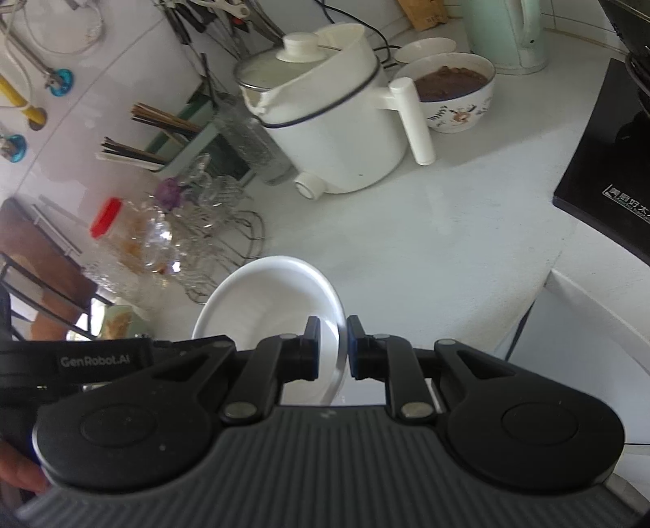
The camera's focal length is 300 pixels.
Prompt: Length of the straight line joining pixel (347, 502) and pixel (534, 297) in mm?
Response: 271 millimetres

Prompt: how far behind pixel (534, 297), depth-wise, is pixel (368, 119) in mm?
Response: 86 millimetres

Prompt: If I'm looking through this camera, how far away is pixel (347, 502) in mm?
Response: 33 millimetres

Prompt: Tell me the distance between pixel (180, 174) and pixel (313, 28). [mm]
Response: 452 millimetres

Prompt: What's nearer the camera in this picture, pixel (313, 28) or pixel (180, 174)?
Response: pixel (180, 174)

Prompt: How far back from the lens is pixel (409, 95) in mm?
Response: 265 millimetres

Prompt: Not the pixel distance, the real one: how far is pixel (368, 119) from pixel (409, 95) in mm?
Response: 62 millimetres

